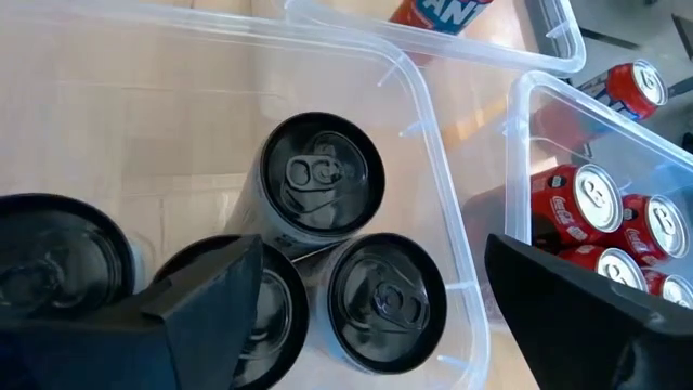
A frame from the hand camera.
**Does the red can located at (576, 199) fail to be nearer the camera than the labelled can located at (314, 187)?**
yes

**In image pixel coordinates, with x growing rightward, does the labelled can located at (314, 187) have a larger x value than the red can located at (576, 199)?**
no

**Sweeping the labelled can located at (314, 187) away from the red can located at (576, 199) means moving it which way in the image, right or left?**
left

